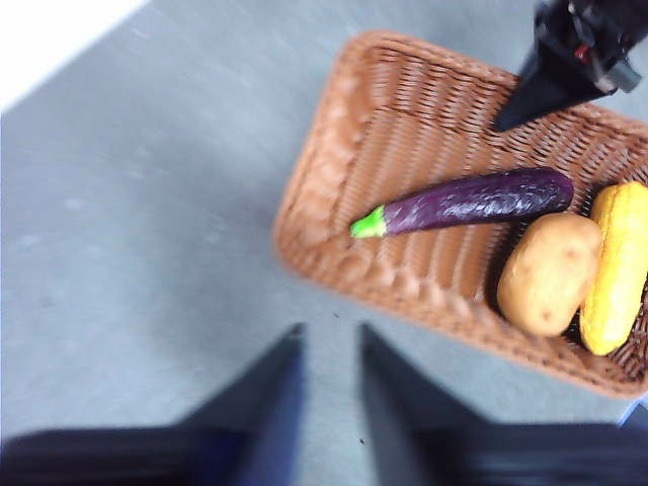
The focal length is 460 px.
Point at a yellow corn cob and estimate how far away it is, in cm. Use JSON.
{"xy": [618, 265], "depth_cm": 34.9}
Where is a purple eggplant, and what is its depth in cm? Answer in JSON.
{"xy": [476, 200], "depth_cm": 38.3}
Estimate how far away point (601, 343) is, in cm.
35.7
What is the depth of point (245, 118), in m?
0.58
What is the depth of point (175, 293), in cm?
50.9
